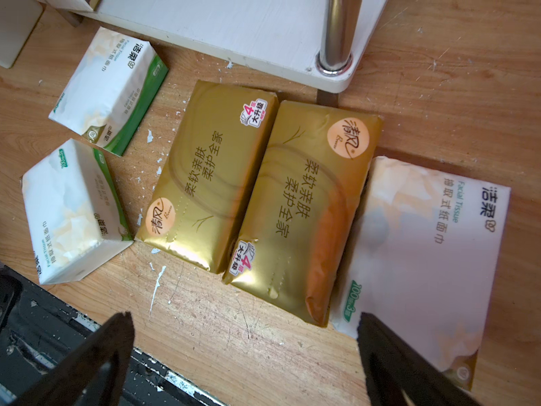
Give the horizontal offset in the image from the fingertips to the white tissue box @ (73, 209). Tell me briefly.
Something like 19.4 cm to the left.

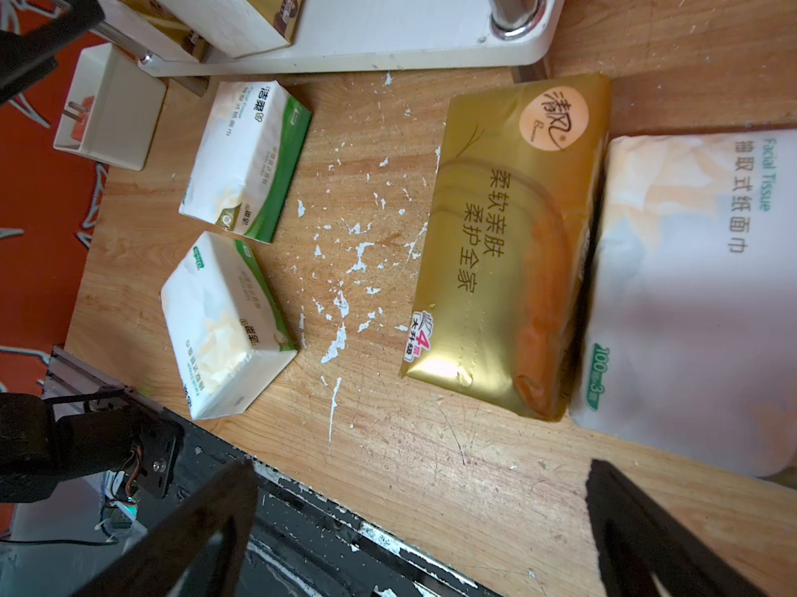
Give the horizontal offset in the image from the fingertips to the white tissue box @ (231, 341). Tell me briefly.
Something like 16.0 cm to the left.

